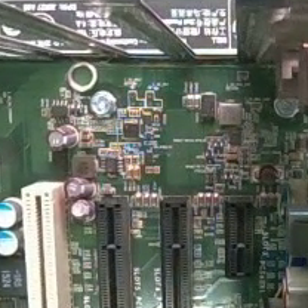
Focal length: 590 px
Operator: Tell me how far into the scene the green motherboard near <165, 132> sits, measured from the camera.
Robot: 19.3 cm
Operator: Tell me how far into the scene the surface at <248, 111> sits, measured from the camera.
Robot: 18.8 cm
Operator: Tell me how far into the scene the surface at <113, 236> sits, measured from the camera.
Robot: 19.6 cm
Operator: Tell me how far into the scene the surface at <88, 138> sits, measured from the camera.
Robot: 19.7 cm
